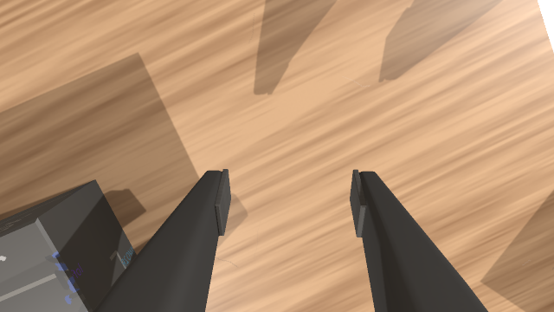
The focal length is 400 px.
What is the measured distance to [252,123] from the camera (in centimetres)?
15.3

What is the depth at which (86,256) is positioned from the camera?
0.12m

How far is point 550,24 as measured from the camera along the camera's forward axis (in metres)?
0.15

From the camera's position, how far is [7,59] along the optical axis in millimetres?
142

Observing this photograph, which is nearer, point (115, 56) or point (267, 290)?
point (115, 56)

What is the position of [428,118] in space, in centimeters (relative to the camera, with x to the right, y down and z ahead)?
(6.1, -1.5, 15.7)

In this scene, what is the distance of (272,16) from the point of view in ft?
0.48

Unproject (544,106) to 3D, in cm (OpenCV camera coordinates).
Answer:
(10.8, -2.0, 16.0)

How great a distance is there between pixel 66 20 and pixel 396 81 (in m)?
0.12

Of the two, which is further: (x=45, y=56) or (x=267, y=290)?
(x=267, y=290)

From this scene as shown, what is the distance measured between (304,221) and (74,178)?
9.2 cm

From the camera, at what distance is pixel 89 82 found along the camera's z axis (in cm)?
14.6

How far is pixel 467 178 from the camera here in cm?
16.4

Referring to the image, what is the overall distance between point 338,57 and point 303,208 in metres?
0.06

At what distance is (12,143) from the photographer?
148 millimetres

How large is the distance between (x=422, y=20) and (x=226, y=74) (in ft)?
0.25
